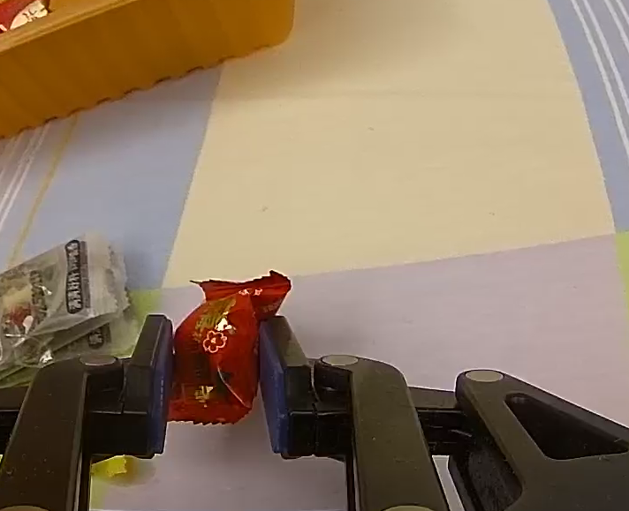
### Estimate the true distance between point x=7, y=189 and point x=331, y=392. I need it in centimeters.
They're about 22.8 centimeters apart.

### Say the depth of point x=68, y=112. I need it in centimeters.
28.9 centimeters.

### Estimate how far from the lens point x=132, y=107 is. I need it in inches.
That's 11.2 inches.

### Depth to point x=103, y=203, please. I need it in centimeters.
Point x=103, y=203 sits about 25.3 centimeters away.

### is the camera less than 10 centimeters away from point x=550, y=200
No

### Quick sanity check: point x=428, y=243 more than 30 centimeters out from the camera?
No

